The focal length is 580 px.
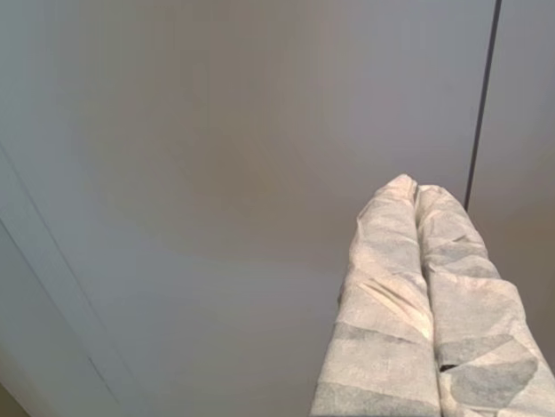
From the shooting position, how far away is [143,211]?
60.2 cm

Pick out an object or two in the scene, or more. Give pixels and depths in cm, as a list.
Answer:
- pale cupboard doors [239, 131]: 50.4 cm

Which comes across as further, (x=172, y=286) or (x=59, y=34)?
(x=172, y=286)

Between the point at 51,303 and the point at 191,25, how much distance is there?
1.500ft

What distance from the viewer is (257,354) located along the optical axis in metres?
0.745

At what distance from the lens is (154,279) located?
67.7cm

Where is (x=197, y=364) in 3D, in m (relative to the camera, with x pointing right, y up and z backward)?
(-0.104, -0.211, -0.793)

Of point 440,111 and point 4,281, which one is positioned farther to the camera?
point 4,281

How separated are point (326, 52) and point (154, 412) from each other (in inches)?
27.39

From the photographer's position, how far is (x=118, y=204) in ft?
1.981

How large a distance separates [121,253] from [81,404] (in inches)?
11.06

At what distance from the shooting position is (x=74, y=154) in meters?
0.568

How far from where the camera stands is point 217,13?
0.435m

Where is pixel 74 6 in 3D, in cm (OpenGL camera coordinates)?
(-14.8, 14.9, -46.1)

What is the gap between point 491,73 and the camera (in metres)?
0.413

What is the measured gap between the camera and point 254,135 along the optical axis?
0.503 m

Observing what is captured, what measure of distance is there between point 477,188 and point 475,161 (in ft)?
0.094
